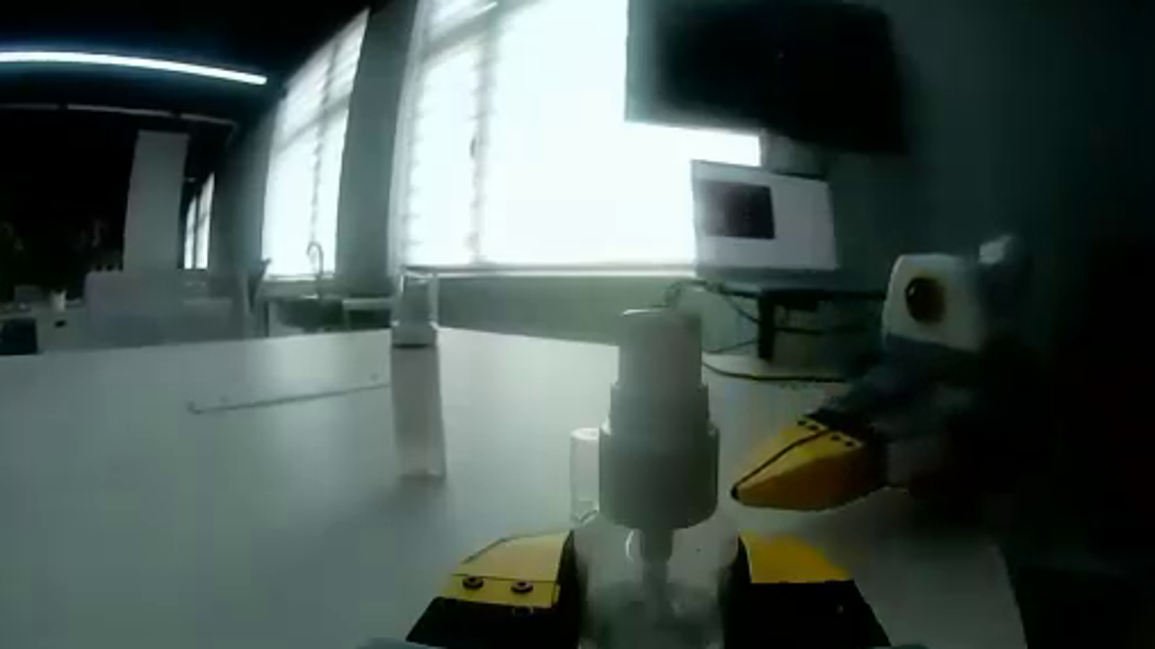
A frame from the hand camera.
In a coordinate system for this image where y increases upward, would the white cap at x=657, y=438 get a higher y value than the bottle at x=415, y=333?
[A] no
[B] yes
A

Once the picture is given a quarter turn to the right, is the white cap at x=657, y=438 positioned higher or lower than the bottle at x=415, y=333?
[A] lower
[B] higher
A

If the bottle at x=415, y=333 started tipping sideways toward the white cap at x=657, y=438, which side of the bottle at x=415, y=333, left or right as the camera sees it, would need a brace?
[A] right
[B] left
A

